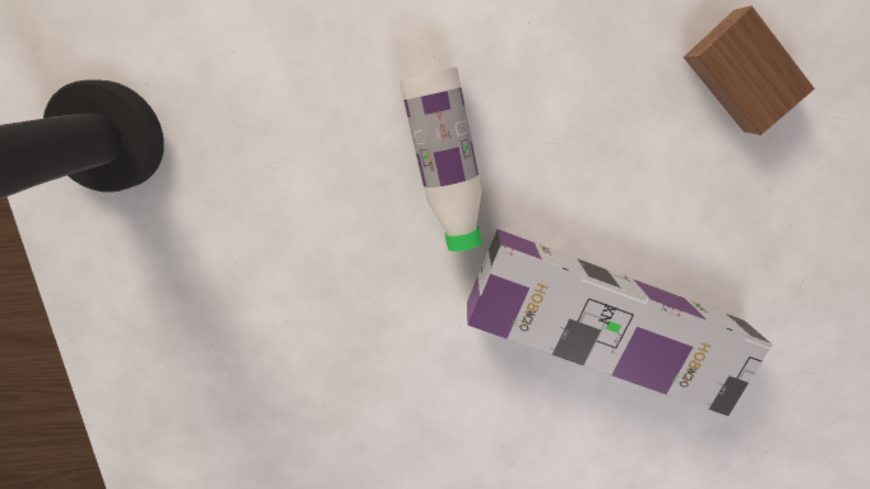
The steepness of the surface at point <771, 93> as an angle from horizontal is 0 degrees.
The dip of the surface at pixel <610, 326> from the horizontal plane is 0 degrees.
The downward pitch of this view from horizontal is 73 degrees.
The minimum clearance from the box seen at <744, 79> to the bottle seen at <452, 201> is 7.0 inches.
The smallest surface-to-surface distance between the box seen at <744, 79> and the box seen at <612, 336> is 5.9 inches.
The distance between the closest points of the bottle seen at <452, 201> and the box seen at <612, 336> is 0.4 inches.
